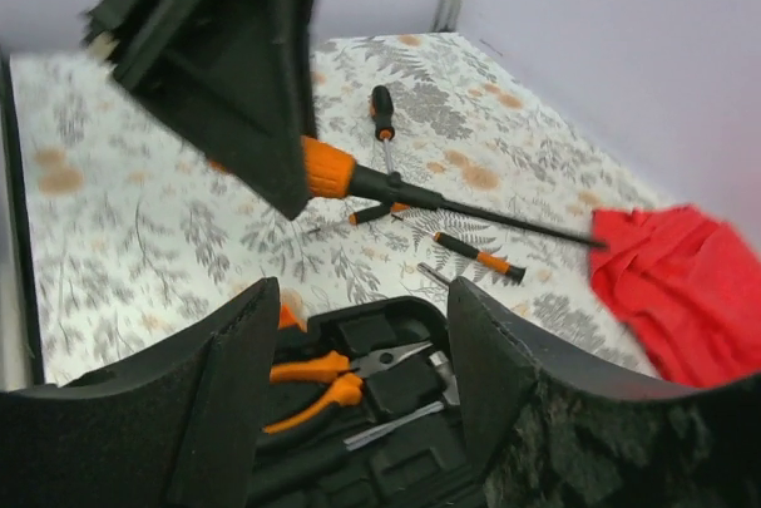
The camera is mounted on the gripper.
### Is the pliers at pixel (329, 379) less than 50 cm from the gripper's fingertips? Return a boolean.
True

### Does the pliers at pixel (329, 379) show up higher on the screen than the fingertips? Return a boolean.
False

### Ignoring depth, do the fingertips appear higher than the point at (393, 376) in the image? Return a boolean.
True

